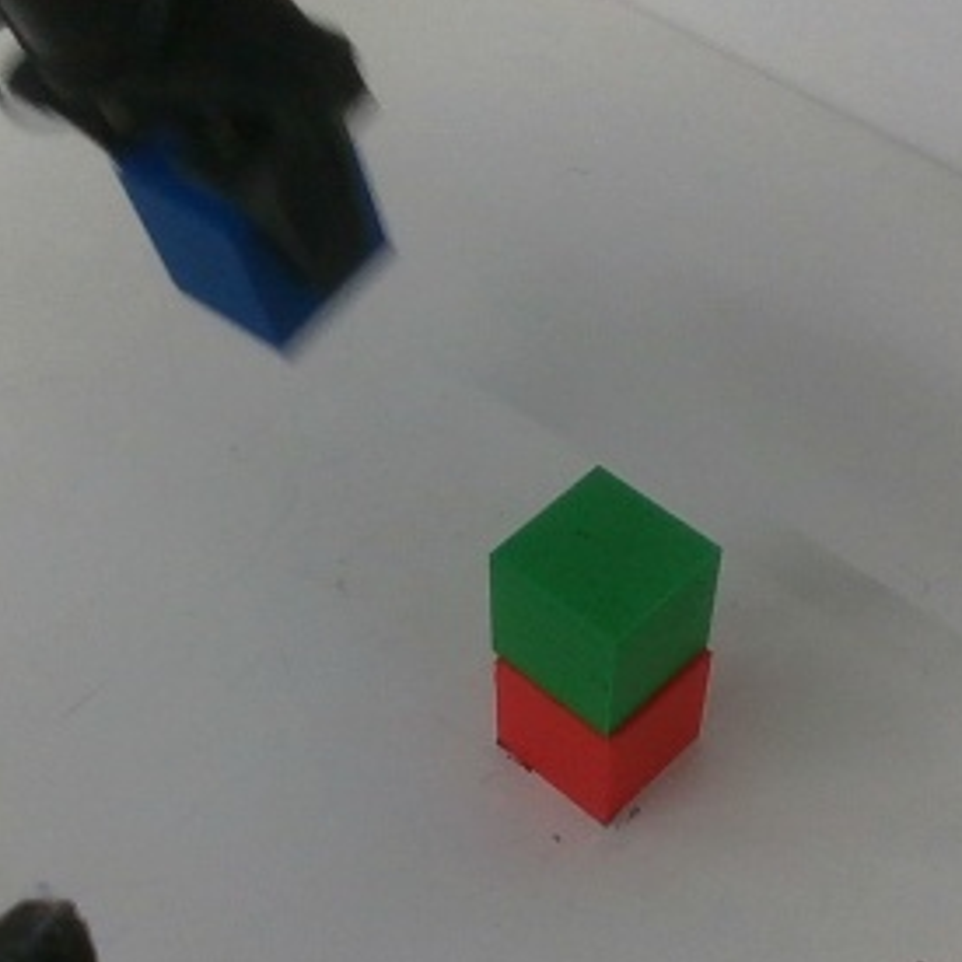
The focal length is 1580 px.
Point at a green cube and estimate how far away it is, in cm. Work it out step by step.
Location: (606, 571)
Edge pixels: (525, 674), (676, 523)
Apparent size = √((676 - 525)² + (674 - 523)²) = 214 px
True size ≈ 6.7 cm
Distance = focal length × true size / apparent size = 1580 × 6.7 / 214 = 49.5 cm
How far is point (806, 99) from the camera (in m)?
0.750
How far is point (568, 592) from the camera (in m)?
0.455
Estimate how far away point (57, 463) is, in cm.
62.2
